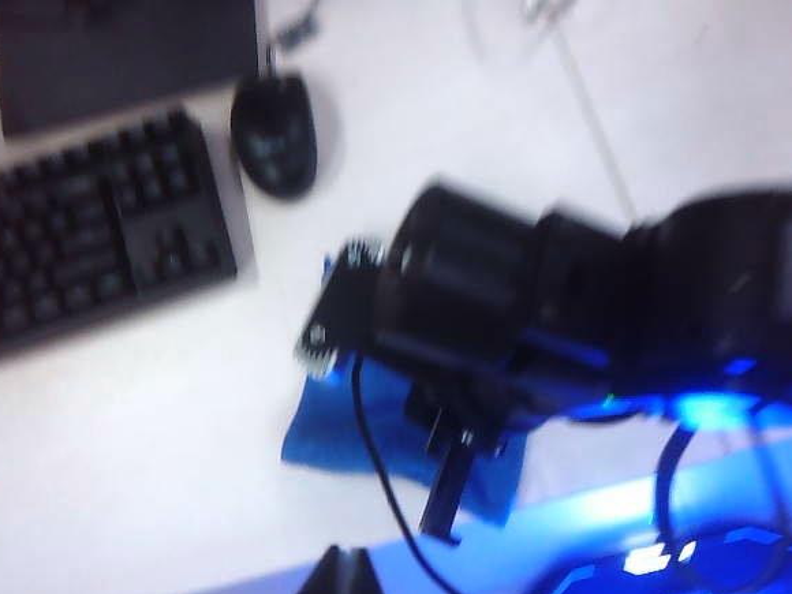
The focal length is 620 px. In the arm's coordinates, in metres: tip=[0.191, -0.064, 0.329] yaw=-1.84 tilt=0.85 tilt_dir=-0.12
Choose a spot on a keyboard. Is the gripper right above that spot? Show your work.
Keyboard: at (83, 239)
Going straight down, the gripper lands at: (473, 531)
Gap right in the image ≈ -0.271 m
Gap up in the image ≈ 0.191 m
Image right, in the arm's axes = (cos(yaw), sin(yaw)) = (cos(-1.84), sin(-1.84)) = (-0.266, -0.964)
Image up, in the arm's axes = (-sin(yaw), cos(yaw)) = (0.964, -0.266)
Move = gap right · image right + gap up · image up = -0.271 · (-0.266, -0.964) + 0.191 · (0.964, -0.266) = (0.256, 0.210) m
Goal = tip + move = (0.191, -0.064) + (0.256, 0.210) = (0.447, 0.146) m
Length of the move = √(0.256² + 0.210²) = 0.331 m
Lined up (within 0.02 m)? 0.331 ≥ 0.02, so no
